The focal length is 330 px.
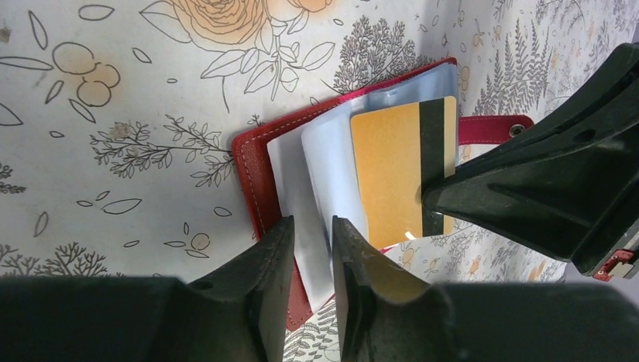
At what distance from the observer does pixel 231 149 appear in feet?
0.423

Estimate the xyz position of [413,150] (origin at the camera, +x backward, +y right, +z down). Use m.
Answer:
(-0.175, 0.050, -0.016)

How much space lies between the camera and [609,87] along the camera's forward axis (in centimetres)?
15.2

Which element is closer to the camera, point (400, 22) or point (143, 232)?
point (143, 232)

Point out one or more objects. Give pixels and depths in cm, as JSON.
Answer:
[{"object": "yellow-brown credit card", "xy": [387, 172], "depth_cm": 17.8}, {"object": "pale sleeve", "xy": [299, 188], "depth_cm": 15.3}]

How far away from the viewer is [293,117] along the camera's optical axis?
0.143m

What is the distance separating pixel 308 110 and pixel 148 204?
75mm

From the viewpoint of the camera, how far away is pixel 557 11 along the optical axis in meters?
0.312

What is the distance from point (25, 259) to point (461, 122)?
9.28 inches

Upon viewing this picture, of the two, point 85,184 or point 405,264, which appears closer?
point 85,184

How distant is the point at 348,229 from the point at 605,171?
129 mm

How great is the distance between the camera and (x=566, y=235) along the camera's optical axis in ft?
0.556

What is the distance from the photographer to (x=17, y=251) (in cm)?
9.3

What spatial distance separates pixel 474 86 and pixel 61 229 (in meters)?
0.253

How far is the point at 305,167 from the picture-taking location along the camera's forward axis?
0.501 feet

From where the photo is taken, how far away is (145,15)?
0.328 feet

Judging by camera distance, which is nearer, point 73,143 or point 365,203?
point 73,143

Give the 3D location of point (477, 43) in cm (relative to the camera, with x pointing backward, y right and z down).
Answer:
(-23.1, 11.0, -9.6)
